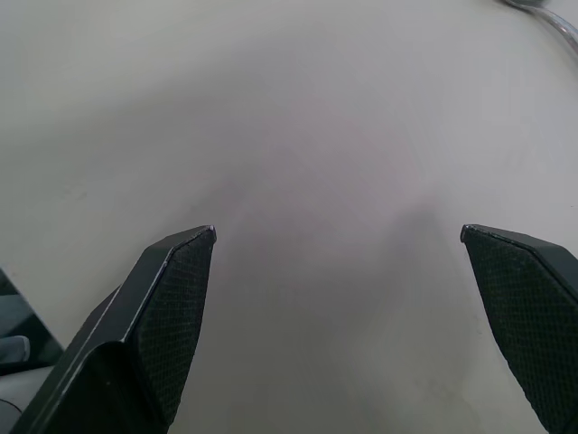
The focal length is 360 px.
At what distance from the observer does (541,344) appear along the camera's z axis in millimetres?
68

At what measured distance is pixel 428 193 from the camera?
0.396ft

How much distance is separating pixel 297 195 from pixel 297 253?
0.062 feet

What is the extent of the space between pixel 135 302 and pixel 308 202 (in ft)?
0.216

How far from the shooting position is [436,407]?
8.9cm

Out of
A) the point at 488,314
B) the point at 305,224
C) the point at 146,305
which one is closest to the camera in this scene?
the point at 146,305

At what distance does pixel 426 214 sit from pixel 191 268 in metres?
0.078

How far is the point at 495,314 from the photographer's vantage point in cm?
8.5

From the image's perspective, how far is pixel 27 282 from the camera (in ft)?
0.310

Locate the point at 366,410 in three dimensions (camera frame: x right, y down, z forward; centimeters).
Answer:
(2.0, 4.9, 8.8)

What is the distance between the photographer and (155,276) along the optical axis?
0.216 feet

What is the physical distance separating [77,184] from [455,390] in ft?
0.403

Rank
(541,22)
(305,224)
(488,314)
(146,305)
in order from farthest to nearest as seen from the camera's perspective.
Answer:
(541,22) → (305,224) → (488,314) → (146,305)

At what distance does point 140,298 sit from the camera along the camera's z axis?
0.062 metres

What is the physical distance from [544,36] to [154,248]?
7.79 inches

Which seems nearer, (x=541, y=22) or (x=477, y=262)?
(x=477, y=262)

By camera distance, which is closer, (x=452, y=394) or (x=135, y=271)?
(x=135, y=271)

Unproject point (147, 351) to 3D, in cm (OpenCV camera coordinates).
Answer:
(-2.4, 2.3, 6.0)

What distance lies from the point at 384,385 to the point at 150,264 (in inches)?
2.59

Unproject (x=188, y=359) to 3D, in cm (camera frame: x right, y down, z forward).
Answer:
(-2.1, 3.1, 7.6)

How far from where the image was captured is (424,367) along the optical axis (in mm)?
92

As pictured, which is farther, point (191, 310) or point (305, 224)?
point (305, 224)

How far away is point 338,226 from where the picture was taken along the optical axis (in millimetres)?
115
